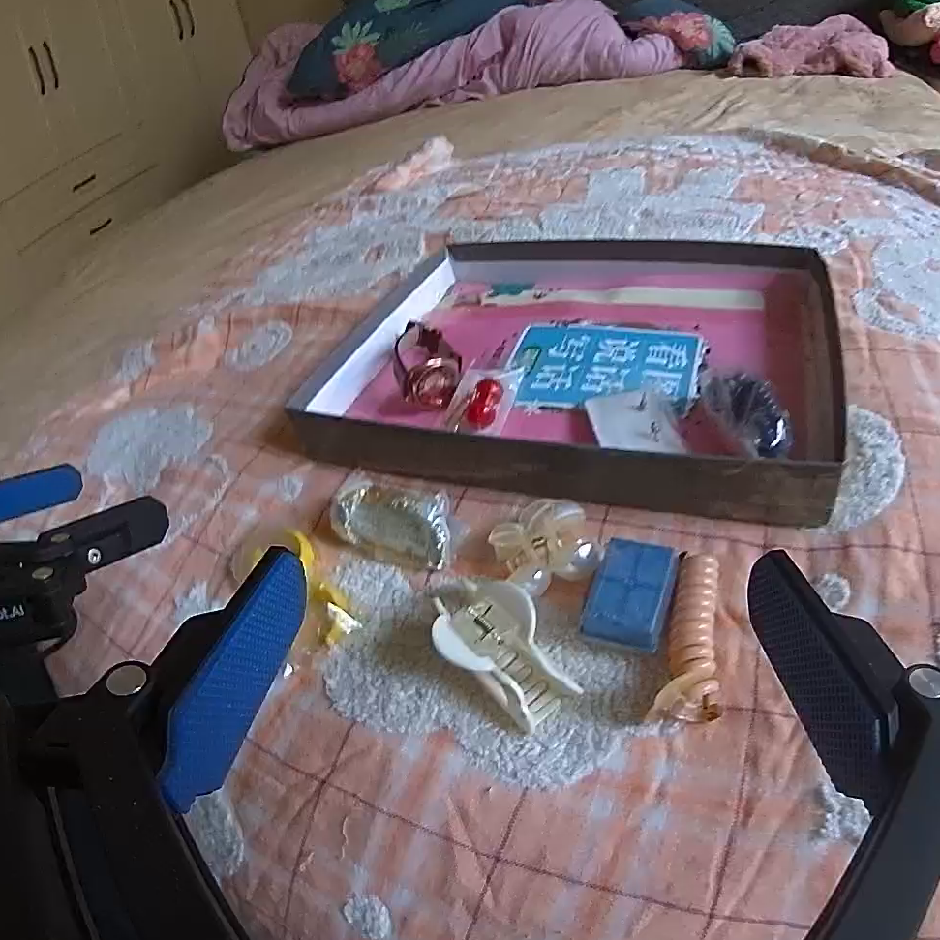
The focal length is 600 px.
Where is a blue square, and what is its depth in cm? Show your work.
Location: (625, 601)
Edge pixels: (590, 584), (669, 602)
Size in pixels = sqrt((669 - 590)**2 + (602 - 584)**2) = 81 px
Physical size ~ 3.2 cm
Depth = focal length * physical size / size in pixels = 600 * 3.2 / 81 = 23.7 cm
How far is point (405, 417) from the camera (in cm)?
36.6
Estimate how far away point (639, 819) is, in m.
0.17
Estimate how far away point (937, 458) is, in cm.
24.9
